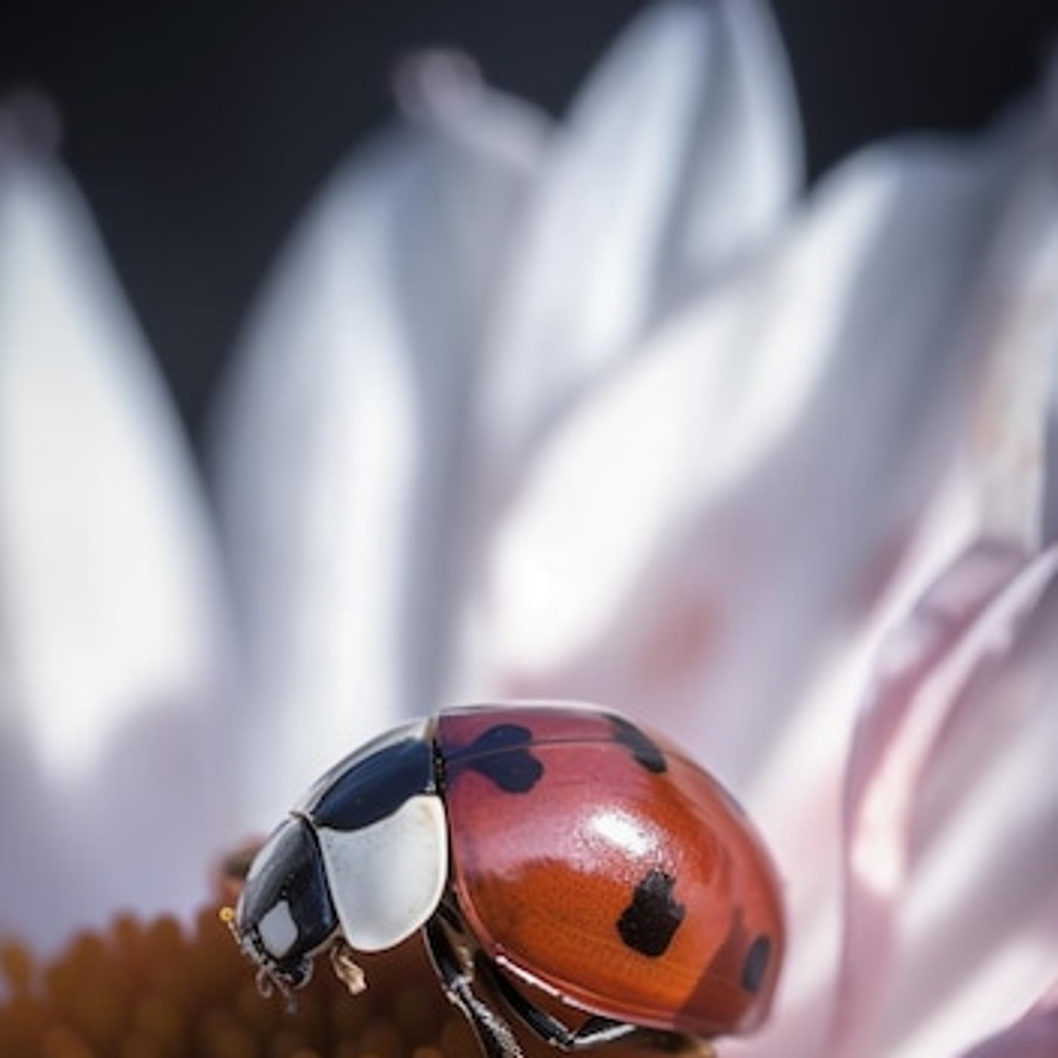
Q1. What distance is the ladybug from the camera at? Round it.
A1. Its depth is about 5 centimeters.

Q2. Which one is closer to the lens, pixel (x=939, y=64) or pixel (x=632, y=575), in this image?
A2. Pretty sure it's pixel (x=632, y=575).

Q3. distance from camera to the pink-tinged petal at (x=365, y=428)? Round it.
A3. 6 centimeters from the camera.

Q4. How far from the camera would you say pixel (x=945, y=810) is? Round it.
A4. It's 5 centimeters away.

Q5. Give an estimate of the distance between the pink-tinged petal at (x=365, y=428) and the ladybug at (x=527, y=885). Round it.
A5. Best guess: 2 centimeters.

